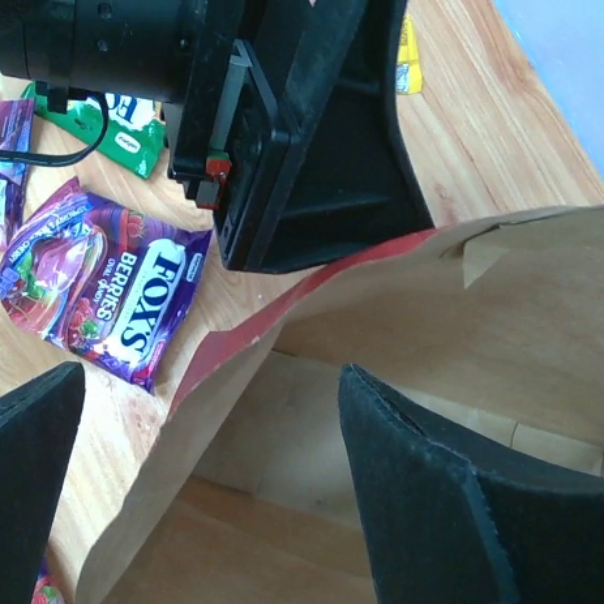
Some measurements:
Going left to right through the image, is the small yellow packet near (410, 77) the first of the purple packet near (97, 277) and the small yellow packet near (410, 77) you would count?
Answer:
No.
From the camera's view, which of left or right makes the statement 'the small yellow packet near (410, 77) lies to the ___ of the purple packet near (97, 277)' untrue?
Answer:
Left.
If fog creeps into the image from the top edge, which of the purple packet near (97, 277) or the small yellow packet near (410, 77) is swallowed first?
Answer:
The small yellow packet.
